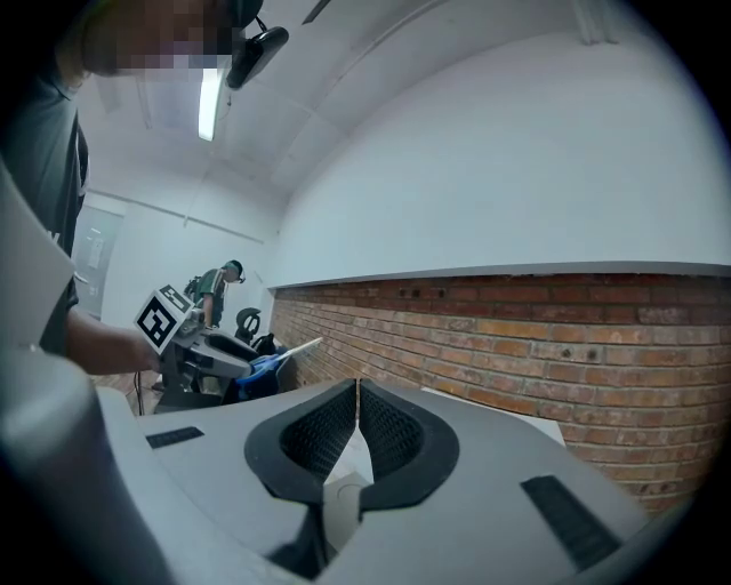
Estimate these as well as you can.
Determine whether the spot at (217,239) is positioned farther from the camera than the spot at (491,374). Return a boolean.
true
Tell me how far into the scene the spot at (409,251) sits, measured from the camera. Give it in millimeters. Leave out the unit.
669
What distance is the spot at (370,144) from the camera at? Give it in millimeters. Leave out the unit.
1111
Depth-wise, which is further back, the spot at (466,197) or the spot at (284,235)?
spot at (284,235)
Depth estimate for the spot at (252,289), please. Give it in millimeters. Leave out the unit.
2330
